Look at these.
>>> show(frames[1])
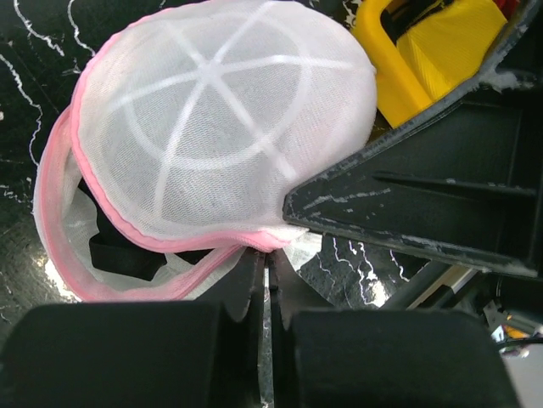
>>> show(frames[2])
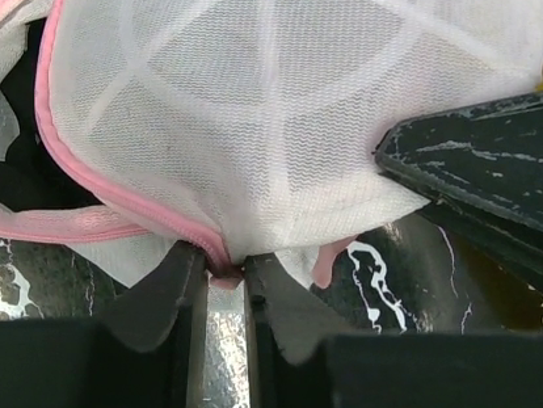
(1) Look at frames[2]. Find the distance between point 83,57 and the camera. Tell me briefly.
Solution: Roughly 13 centimetres.
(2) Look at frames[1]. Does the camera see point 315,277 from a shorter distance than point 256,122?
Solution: nope
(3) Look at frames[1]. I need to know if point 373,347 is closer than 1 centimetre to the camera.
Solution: nope
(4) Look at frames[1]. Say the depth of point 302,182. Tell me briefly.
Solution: 13 centimetres.
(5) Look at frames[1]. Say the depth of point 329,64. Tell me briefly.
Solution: It's 13 centimetres away.
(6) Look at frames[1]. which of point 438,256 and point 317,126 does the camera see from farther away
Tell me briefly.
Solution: Point 317,126 is the more distant one.
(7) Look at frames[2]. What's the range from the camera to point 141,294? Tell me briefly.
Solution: 10 centimetres or so.
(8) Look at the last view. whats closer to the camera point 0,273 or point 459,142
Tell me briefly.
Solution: Point 459,142, it seems.
